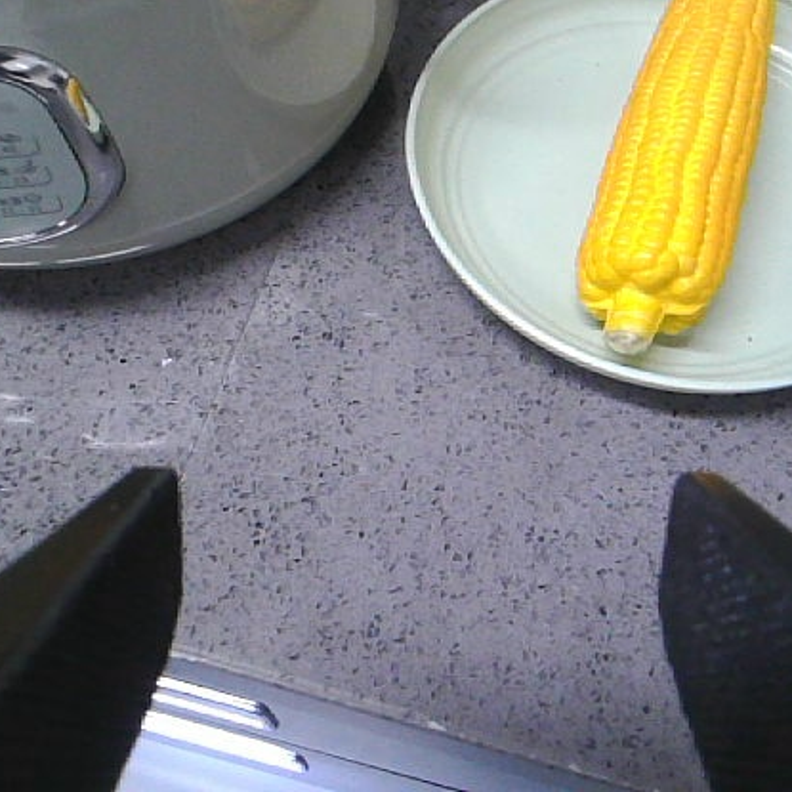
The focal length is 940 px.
Operator: Suppose the image is mirrored so that its top and bottom trade places. Is the corn then on the left or right side?
Robot: right
Operator: If this image is rotated 90 degrees clockwise, would the corn end up above or below the gripper?
Robot: below
